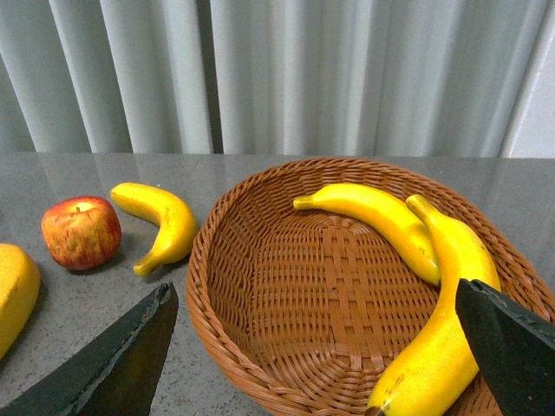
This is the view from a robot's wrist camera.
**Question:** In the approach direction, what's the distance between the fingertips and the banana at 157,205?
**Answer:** 26.7 centimeters.

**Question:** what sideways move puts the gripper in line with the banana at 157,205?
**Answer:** Left by 14.6 centimeters.

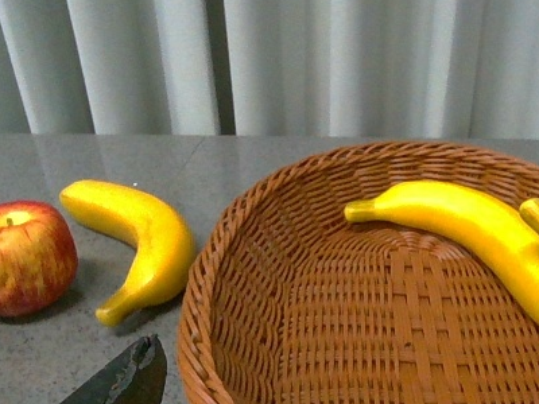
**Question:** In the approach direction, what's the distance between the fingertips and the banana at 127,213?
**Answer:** 27.3 centimeters.

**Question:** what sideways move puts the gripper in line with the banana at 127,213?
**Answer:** Left by 15.3 centimeters.

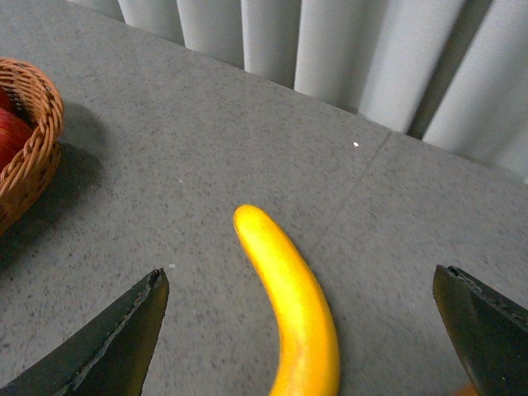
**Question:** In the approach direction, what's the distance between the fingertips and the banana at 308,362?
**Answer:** 4.8 centimeters.

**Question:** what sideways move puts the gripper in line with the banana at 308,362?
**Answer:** Right by 1.9 centimeters.

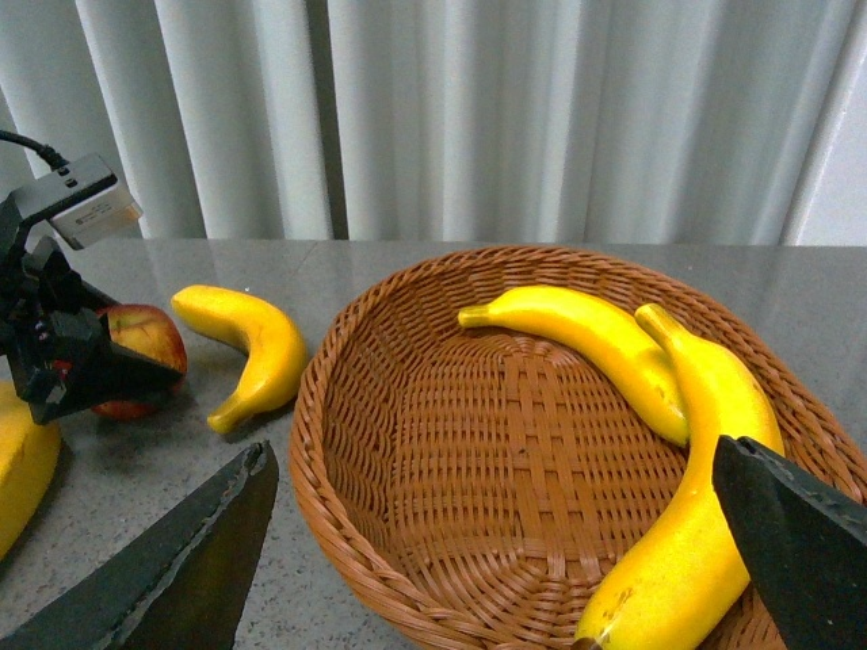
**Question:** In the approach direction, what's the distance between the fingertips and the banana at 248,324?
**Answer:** 26.1 centimeters.

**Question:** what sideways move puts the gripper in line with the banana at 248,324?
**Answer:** Left by 14.2 centimeters.

